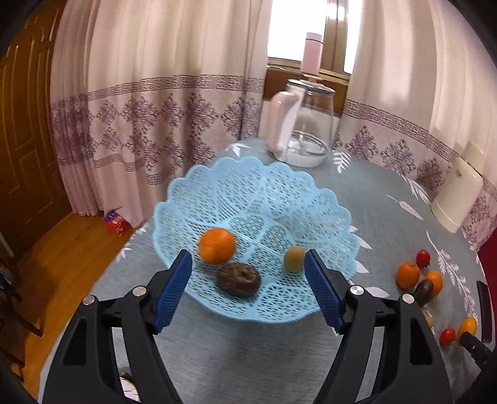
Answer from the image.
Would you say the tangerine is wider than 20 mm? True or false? true
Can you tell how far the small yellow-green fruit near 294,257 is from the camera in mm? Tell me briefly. Maybe 190 mm.
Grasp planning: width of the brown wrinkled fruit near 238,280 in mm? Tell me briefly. Approximately 40 mm.
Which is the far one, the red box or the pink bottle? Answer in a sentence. That would be the red box.
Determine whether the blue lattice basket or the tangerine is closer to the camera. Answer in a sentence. The tangerine sits closer.
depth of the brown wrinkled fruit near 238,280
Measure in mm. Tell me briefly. 158 mm from the camera.
